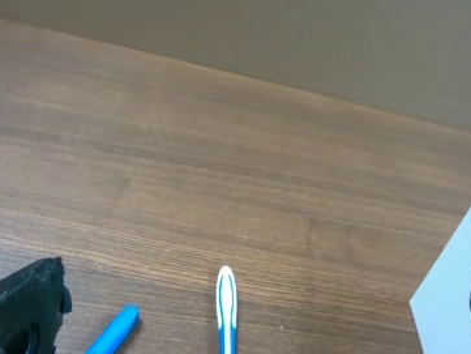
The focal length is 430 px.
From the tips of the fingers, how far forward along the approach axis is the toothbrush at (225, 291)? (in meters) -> 0.139 meters
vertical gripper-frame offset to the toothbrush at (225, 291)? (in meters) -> down by 0.153 meters
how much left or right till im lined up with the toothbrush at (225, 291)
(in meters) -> left by 0.030 meters
